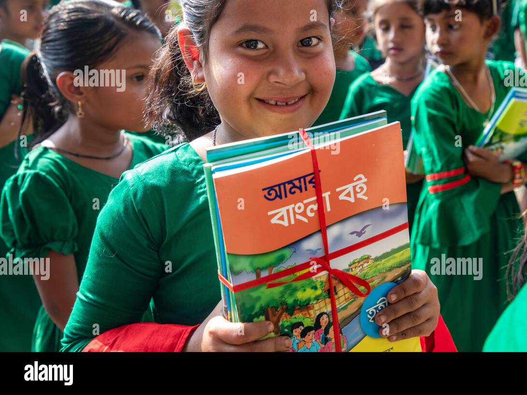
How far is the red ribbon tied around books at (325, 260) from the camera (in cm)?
91.8
